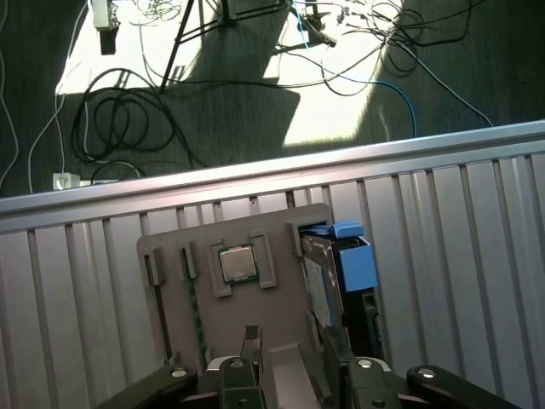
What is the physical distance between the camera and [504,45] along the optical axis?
124.8 cm

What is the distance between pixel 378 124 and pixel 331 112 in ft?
0.583

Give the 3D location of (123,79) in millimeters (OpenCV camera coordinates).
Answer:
(-534, -464, 1199)

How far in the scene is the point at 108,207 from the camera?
1.186 feet

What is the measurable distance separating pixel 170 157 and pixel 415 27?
3.356 ft

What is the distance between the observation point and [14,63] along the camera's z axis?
119.0 cm

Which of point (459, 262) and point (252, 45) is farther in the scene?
point (252, 45)

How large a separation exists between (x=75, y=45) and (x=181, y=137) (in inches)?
20.00

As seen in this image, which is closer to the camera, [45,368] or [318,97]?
[45,368]

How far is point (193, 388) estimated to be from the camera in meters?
0.102

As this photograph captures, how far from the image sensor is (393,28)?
4.057 ft

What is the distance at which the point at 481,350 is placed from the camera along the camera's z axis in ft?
1.224

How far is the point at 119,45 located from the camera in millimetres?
1201

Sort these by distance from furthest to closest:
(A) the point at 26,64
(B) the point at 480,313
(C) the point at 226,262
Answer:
(A) the point at 26,64 → (B) the point at 480,313 → (C) the point at 226,262

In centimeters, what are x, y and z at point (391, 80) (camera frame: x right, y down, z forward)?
(43.8, -47.4, 123.6)

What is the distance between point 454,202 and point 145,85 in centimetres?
114.3

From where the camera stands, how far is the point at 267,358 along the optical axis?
13.57 inches

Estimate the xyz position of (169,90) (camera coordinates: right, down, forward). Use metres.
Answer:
(-0.369, -0.425, 1.204)

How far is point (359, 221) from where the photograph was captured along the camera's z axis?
1.216 feet

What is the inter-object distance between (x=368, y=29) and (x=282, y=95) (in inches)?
16.02

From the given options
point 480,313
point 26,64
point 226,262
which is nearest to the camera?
point 226,262

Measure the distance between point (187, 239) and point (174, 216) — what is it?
0.031 m

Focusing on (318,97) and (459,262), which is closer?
(459,262)
